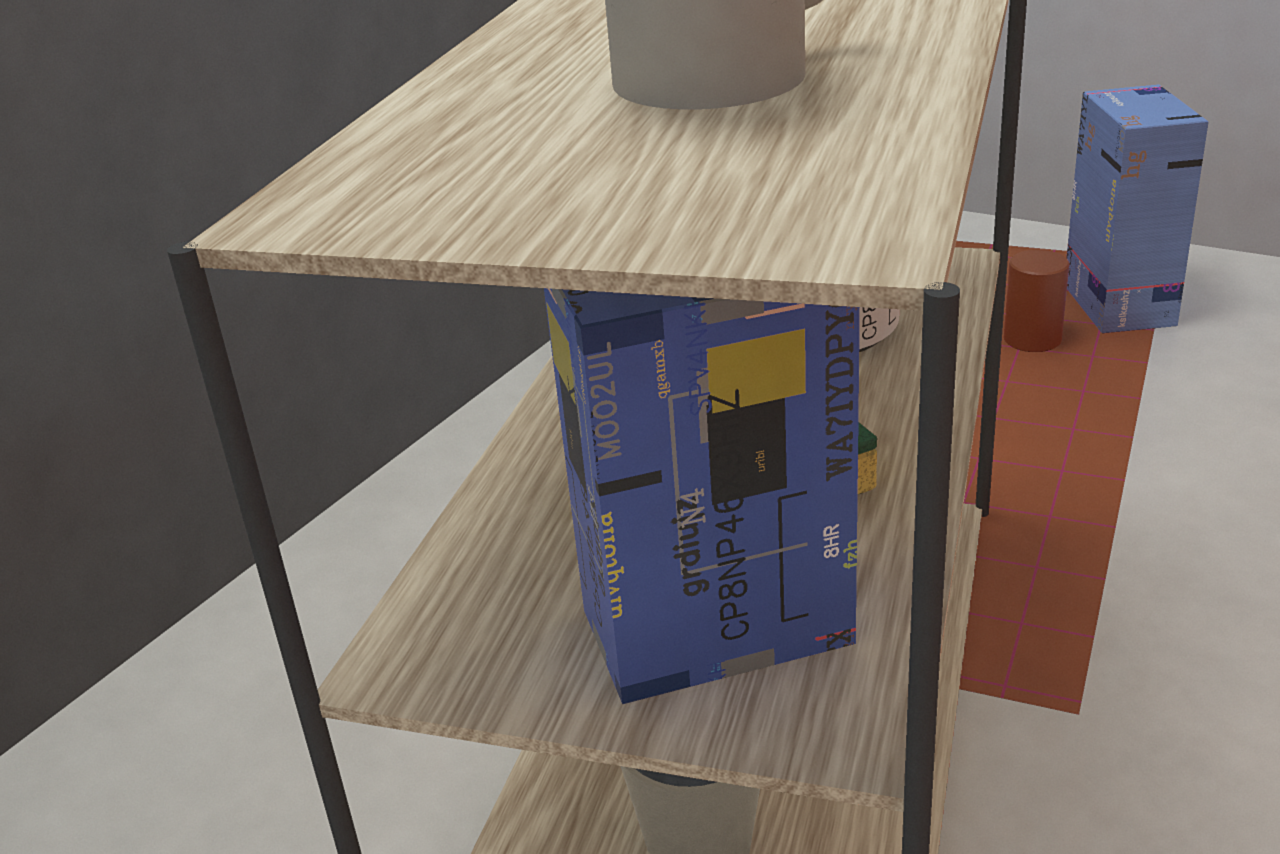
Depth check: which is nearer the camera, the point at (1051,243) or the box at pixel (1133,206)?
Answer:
The box at pixel (1133,206).
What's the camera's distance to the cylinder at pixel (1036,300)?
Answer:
106.8 centimetres.
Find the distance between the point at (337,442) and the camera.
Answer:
134.6 centimetres.
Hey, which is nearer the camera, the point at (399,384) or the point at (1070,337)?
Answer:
The point at (1070,337).
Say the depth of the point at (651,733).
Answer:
48.2 centimetres.
